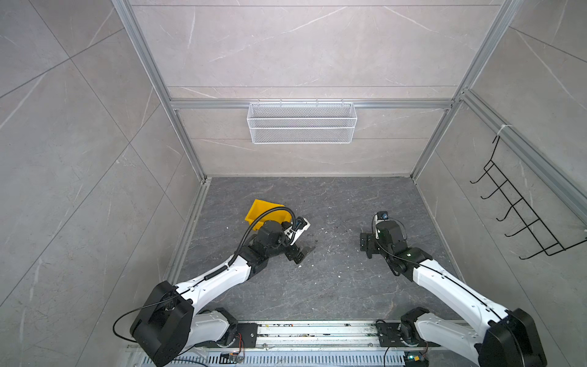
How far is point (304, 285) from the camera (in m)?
0.861
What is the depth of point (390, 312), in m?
0.802
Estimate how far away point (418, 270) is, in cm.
55.6
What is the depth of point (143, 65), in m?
0.806
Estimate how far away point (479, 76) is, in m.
0.845
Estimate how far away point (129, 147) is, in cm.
74.4
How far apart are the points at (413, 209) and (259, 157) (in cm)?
82.3
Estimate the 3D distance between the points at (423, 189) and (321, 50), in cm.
88.7
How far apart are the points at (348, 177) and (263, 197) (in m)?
0.476
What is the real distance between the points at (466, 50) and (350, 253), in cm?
87.2
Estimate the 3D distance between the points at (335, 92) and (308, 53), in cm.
18.6
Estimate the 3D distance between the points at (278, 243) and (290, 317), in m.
0.302
